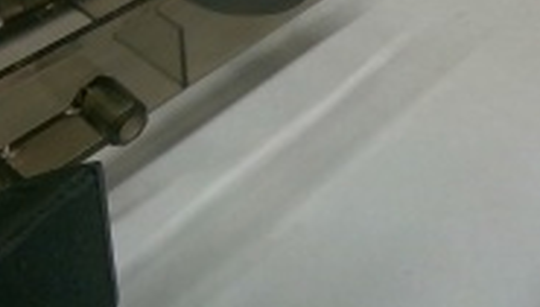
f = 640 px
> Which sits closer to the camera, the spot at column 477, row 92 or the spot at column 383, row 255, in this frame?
spot at column 383, row 255
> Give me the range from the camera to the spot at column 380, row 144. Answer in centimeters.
17.8
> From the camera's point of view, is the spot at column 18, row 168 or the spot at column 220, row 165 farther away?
spot at column 220, row 165
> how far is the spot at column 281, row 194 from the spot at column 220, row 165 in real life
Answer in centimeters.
1.9
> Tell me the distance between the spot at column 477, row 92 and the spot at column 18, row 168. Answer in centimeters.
13.3
